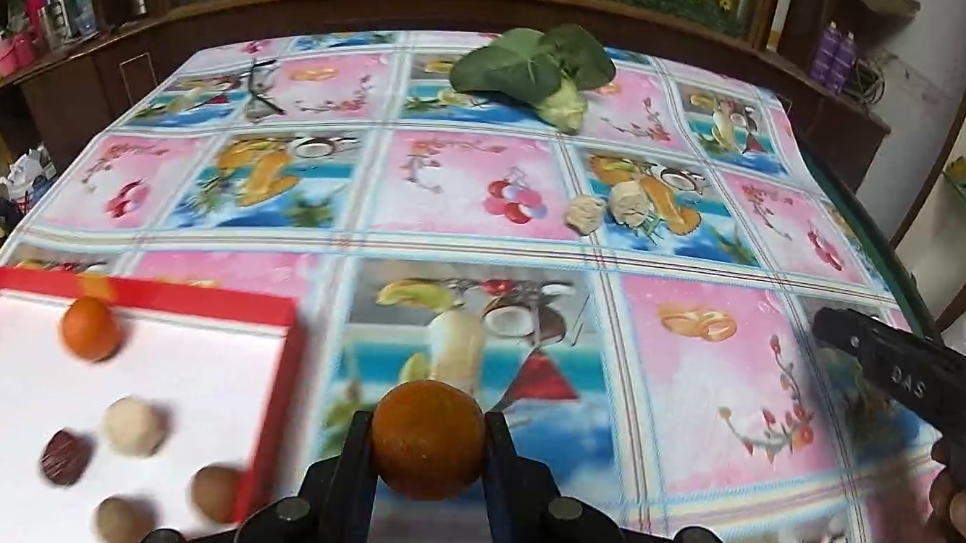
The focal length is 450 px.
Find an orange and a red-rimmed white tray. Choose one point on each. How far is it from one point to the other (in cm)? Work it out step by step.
Orange: pixel (427, 434), depth ≈ 9.9 cm
Red-rimmed white tray: pixel (218, 333), depth ≈ 19.0 cm
Difference across the image ≈ 9.8 cm
Depth difference = 19.0 − 9.9 = 9.1 cm
Straight-line distance = √(difference across the image² + depth difference²) = √(9.8² + 9.1²) = 13.4 cm
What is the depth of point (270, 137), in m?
0.315
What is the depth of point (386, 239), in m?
0.237
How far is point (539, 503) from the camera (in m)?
0.079
